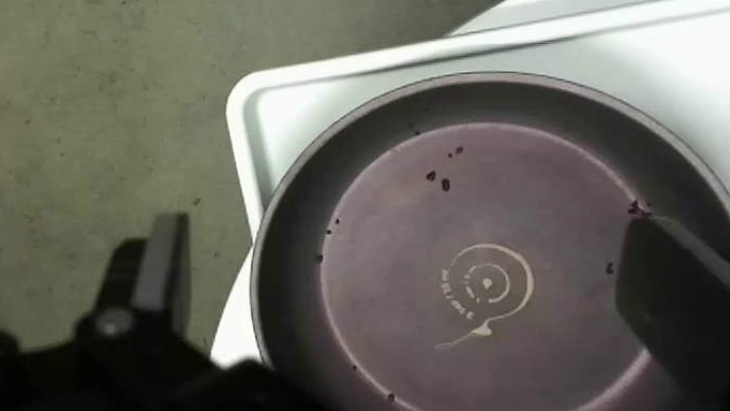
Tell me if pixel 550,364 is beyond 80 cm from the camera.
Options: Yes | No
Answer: No
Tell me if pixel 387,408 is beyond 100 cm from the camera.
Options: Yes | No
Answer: No
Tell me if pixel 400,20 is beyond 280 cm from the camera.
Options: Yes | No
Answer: No
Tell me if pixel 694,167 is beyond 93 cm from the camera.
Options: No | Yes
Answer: No
